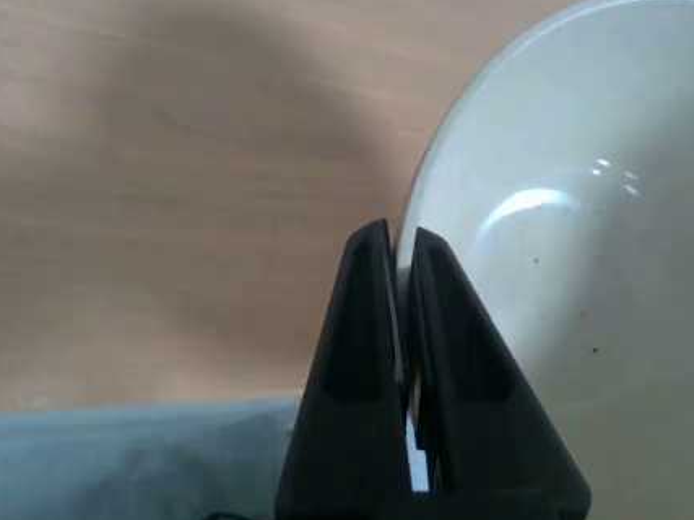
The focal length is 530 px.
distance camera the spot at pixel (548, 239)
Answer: The spot at pixel (548, 239) sits about 17 centimetres away.
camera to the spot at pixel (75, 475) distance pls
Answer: It's roughly 78 centimetres from the lens.
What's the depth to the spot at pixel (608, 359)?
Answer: Close to 17 centimetres.
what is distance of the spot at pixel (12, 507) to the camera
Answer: Maybe 74 centimetres.
